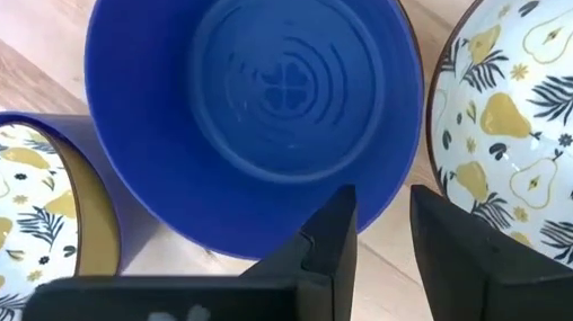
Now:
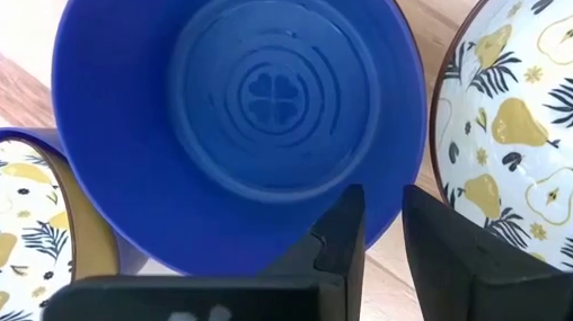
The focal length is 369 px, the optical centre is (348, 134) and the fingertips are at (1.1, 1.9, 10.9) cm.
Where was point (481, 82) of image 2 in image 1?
[472, 77]
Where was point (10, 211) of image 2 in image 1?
[7, 195]
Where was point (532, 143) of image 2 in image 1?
[517, 135]
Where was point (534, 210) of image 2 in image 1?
[517, 195]
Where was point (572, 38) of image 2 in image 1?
[554, 40]
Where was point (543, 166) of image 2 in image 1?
[525, 155]
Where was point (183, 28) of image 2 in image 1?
[201, 19]
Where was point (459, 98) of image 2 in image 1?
[453, 90]
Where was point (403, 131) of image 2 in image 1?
[403, 118]
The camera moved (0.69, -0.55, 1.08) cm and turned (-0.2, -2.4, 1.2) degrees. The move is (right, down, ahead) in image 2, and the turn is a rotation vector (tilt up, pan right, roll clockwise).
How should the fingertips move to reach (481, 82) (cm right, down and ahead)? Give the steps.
Match in image 1: (472, 77)
Lens distortion: small
With the camera's turn undone = (472, 77) rotated by (0.2, 2.4, -1.2) degrees = (488, 72)
Shift in y = 72 - 82 = -10 px
Pixels from centre = 72 - 134 = -62 px
Depth = (focal length × move down - pixels from centre × move ahead) / shift = (369 × (-0.55) - (-62) × 1.08) / (-10) = (-202.95 - (-66.96)) / (-10) = -135.99 / (-10) = 13.6 cm
Right of the camera = (x - centre x) × depth / focal length = (481 - 348) × 13.6 / 369 = 4.9 cm
Down from the camera = (y - centre y) × depth / focal length = (82 - 134) × 13.6 / 369 = -1.9 cm
From the fingertips = (right, down, depth) - fingertips = (4.9, -1.9, 13.6) - (1.1, 1.9, 10.9) = (3.8, -3.8, 2.7) cm
Is that point where the fingertips would close? no
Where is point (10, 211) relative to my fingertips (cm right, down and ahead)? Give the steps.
Match in image 1: (7, 195)
Lens distortion: small
With the camera's turn undone = (7, 195) rotated by (0.2, 2.4, -1.2) degrees = (36, 198)
Shift in x = 36 - 10 = 26 px
Pixels from centre = 36 - 348 = -312 px
Depth = (focal length × move right - pixels from centre × move ahead) / shift = (369 × 0.69 - (-312) × 1.08) / 26 = (254.61 - (-336.96)) / 26 = 591.57 / 26 = 22.8 cm
Right of the camera ≈ -21.1 cm
Down from the camera ≈ 4.8 cm
From the fingertips = (right, down, depth) - fingertips = (-21.1, 4.8, 22.8) - (1.1, 1.9, 10.9) = (-22.2, 2.9, 11.9) cm
Is that point where the fingertips would close? no
